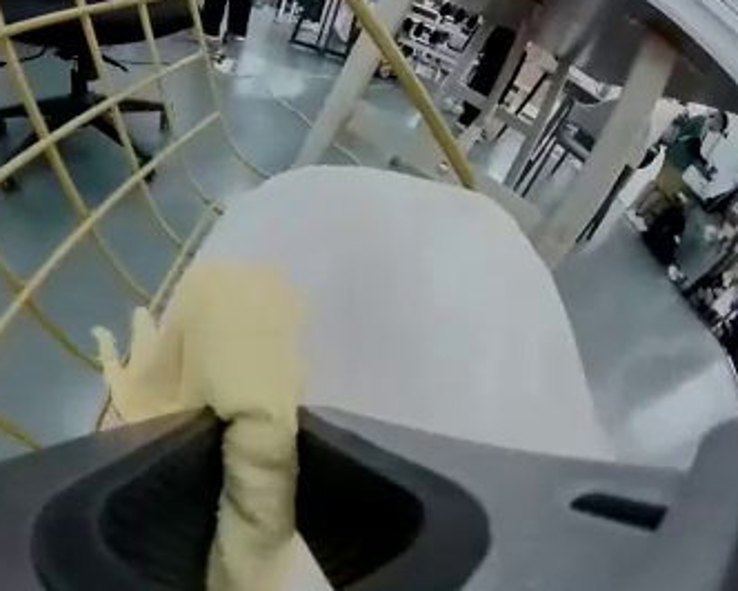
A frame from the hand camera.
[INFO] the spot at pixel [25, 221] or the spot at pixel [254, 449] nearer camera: spot at pixel [254, 449]
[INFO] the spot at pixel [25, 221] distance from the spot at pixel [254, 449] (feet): 3.0
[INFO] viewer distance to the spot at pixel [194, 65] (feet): 4.9
